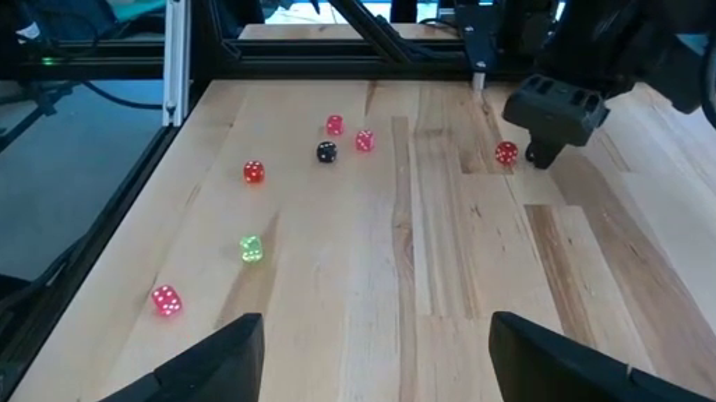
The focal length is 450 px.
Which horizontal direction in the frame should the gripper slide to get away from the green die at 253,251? Right
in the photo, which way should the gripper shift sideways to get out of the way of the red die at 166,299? Right
